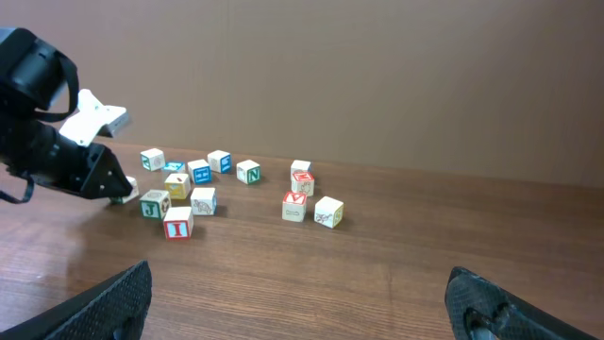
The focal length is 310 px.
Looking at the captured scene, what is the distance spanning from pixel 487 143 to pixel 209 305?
1.781 ft

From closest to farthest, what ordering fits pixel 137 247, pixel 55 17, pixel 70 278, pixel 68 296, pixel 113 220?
pixel 68 296, pixel 70 278, pixel 137 247, pixel 113 220, pixel 55 17

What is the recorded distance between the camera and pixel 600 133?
1.743 feet

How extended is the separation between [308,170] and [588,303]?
1.266 feet

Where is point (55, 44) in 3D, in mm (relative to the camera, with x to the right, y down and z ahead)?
(-483, -247, 601)

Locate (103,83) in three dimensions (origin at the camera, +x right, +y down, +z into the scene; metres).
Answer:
(-0.400, -0.176, 0.621)

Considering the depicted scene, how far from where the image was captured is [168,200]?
0.440 m

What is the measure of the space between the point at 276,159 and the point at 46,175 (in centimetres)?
37.2

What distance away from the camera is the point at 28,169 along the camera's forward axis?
0.326m

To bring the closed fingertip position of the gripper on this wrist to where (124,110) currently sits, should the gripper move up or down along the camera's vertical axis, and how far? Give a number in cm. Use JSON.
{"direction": "up", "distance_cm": 11.4}

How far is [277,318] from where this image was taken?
292mm

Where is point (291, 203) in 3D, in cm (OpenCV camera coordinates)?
(-1.1, 4.7, 43.1)

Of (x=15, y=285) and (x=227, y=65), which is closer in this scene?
(x=15, y=285)

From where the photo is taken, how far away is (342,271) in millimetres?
351

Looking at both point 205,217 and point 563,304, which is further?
point 205,217

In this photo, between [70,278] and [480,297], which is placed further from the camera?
[70,278]

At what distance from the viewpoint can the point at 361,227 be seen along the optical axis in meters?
0.431

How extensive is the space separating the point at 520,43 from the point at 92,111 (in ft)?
2.104

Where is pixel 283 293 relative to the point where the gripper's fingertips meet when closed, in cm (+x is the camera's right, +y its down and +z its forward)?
(-1.6, 9.5, 22.6)

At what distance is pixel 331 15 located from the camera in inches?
20.15

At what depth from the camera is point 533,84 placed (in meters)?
0.513

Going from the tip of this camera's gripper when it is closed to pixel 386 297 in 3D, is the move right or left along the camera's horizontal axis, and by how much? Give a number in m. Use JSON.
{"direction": "right", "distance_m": 0.092}

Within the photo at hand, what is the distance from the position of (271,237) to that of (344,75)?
0.320 m

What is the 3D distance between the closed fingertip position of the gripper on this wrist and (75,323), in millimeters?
56

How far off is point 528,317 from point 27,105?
1.296 feet

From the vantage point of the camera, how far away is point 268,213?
0.450 m

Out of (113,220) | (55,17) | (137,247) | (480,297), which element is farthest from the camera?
(55,17)
